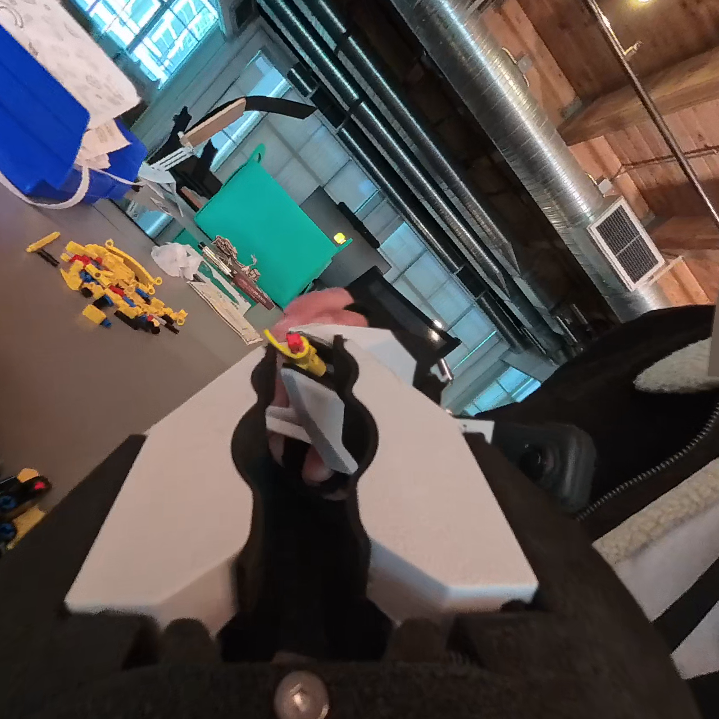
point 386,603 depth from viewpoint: 7.1 centimetres.
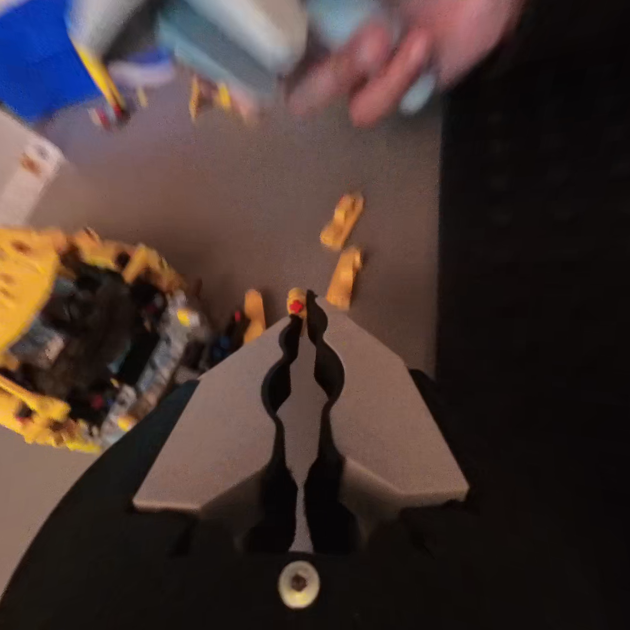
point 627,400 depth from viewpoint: 11.7 centimetres.
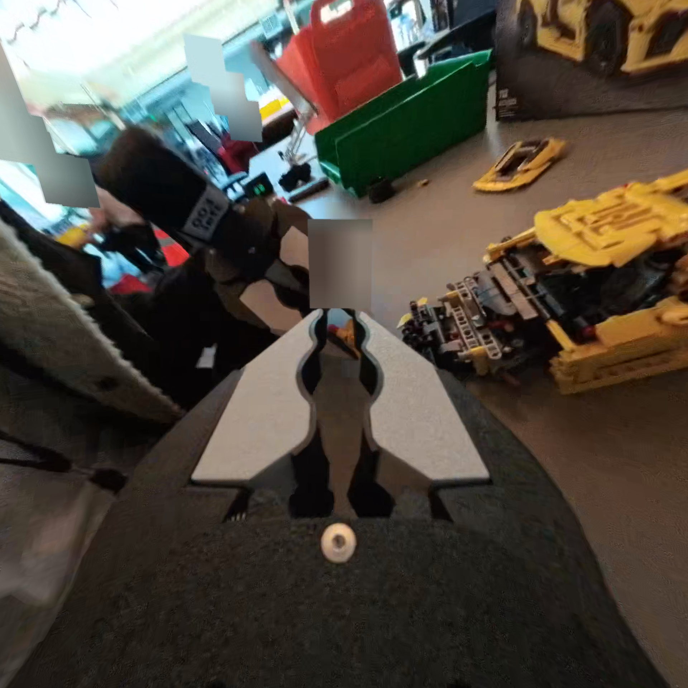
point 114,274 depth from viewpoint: 344.7 centimetres.
